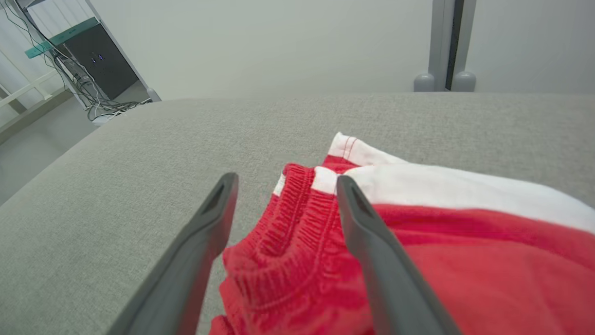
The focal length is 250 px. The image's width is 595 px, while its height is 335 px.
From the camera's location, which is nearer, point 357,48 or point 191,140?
point 191,140

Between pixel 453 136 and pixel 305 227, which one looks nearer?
pixel 305 227

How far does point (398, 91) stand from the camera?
1.853 ft

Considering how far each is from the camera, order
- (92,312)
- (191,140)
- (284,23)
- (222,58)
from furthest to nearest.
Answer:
(222,58)
(284,23)
(191,140)
(92,312)

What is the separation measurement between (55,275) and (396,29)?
60.7 cm

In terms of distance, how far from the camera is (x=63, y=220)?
270mm

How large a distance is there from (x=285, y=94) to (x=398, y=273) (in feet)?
2.27

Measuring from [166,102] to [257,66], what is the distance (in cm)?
28.0

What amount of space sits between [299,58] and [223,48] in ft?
0.76

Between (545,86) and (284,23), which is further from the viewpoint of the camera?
(284,23)

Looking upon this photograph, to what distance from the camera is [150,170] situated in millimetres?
293

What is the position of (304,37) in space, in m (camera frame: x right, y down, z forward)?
(0.015, -0.296, 0.570)

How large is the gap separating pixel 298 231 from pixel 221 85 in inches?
30.09

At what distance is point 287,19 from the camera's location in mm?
556

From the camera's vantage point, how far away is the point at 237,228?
0.630ft

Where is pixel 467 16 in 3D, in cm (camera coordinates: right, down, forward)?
(28.8, -25.7, 42.4)

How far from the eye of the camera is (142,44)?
81.7 centimetres

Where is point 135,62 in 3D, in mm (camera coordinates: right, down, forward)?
(-601, -393, 904)

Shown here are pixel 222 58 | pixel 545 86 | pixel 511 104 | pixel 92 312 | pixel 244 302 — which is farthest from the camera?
pixel 222 58

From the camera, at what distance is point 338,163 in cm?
18.1

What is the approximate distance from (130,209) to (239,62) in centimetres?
56.6

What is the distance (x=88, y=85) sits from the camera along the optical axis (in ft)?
5.21

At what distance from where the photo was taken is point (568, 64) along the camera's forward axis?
408 millimetres
